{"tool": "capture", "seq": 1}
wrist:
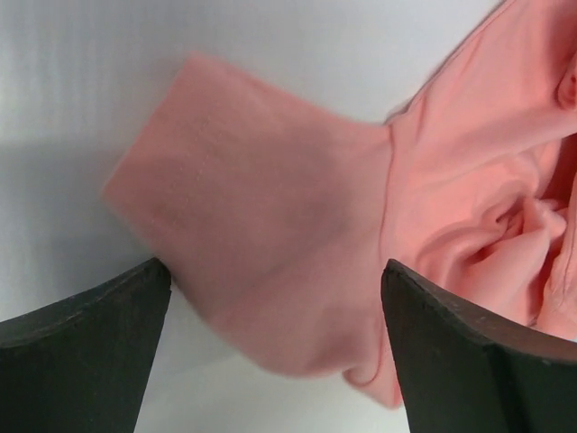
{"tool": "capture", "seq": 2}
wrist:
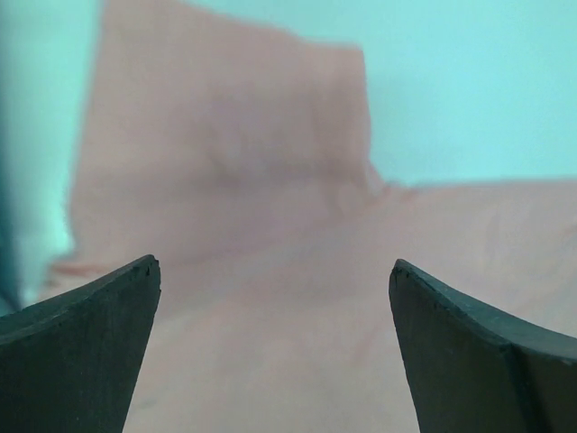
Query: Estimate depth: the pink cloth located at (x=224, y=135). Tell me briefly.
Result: Roughly 245 millimetres.
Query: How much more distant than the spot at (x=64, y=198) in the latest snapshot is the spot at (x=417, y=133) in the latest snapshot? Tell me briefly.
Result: Around 63 millimetres, I think.
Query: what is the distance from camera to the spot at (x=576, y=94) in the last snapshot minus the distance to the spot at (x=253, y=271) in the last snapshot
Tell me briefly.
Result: Estimated 69 millimetres.
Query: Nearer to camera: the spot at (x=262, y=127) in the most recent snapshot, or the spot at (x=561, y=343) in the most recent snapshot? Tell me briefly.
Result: Going with the spot at (x=561, y=343) in the most recent snapshot.
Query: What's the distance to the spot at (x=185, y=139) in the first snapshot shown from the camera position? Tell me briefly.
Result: The depth is 137 millimetres.
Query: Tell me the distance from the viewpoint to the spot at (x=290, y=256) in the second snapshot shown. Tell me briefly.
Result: I'd say 265 millimetres.
